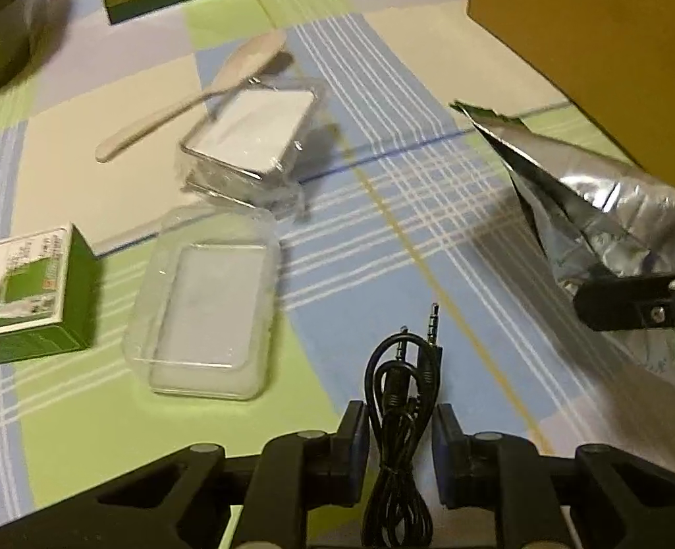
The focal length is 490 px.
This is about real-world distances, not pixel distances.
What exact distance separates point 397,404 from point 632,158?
0.25 m

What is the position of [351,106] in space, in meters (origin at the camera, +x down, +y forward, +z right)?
(-0.110, 0.309, 0.007)

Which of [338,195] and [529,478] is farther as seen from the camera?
[338,195]

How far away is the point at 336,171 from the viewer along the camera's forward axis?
276 mm

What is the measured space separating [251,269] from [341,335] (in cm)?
5.7

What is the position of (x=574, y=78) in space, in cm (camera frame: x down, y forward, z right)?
(-14.4, 30.3, 16.5)

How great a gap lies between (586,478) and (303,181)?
223mm

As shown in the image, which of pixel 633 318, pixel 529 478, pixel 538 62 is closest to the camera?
pixel 529 478

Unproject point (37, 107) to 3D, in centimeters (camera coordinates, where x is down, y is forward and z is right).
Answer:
(-13.5, 32.9, -24.7)

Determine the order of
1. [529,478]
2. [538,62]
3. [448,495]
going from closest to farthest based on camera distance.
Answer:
1. [529,478]
2. [448,495]
3. [538,62]

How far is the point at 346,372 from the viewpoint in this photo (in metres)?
0.21

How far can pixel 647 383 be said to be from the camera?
0.20 m

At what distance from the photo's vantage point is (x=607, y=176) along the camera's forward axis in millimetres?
145

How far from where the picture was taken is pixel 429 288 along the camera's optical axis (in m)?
0.23

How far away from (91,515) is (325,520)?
0.12 metres

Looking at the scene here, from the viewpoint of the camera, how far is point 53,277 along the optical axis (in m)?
0.20

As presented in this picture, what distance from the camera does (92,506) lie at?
6.8 cm

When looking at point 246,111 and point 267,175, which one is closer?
point 267,175

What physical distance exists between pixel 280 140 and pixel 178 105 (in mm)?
113

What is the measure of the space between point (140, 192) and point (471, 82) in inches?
9.25

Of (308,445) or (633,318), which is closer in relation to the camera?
(308,445)

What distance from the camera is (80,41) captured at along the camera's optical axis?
0.38m

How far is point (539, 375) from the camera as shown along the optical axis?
20.2cm
